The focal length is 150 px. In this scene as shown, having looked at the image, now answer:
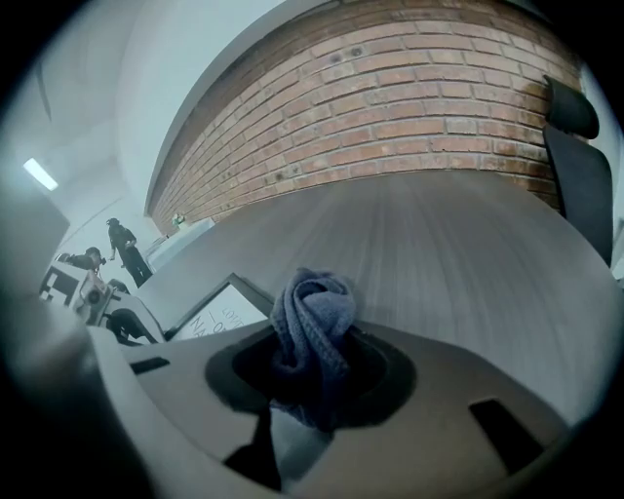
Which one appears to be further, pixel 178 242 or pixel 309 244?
pixel 178 242

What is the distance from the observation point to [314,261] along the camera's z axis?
200 millimetres

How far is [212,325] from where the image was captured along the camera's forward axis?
14.8 cm

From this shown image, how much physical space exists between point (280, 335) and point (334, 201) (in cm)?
35.6

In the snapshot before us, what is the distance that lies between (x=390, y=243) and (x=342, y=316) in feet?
0.44

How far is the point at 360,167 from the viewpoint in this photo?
489mm

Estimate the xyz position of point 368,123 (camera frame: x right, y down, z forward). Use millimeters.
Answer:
(190, -414, 386)

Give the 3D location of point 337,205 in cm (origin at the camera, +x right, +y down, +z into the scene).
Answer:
(6.6, -10.4, 35.0)

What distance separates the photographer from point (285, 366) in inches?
2.96

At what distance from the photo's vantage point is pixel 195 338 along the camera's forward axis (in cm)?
13.5

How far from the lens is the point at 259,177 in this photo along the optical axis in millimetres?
695

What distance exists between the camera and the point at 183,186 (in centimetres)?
105.1

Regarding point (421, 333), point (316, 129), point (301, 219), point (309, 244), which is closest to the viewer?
point (421, 333)

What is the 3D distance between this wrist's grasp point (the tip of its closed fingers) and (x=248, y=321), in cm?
7.2

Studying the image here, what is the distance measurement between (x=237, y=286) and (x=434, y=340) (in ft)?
0.76

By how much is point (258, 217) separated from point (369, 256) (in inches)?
16.34

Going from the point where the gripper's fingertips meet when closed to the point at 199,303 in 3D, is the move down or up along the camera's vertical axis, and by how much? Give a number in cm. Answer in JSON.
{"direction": "down", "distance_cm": 3.0}

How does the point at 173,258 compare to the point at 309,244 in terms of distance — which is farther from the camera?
the point at 173,258

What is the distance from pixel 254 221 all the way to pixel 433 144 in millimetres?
643

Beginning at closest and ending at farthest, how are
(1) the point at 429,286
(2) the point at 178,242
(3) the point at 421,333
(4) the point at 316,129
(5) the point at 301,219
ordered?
(3) the point at 421,333, (1) the point at 429,286, (5) the point at 301,219, (4) the point at 316,129, (2) the point at 178,242

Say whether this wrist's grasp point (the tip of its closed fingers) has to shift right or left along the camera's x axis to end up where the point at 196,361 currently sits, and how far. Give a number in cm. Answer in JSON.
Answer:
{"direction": "left", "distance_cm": 11.8}

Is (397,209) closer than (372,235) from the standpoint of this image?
No

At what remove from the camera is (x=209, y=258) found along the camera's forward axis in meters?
0.34

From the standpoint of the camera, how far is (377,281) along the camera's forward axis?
141 millimetres

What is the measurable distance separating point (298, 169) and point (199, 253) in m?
0.50

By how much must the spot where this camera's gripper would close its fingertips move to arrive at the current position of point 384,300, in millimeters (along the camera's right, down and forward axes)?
(74, -5, 15)

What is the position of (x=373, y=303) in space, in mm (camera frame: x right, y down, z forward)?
(57, 51, 123)
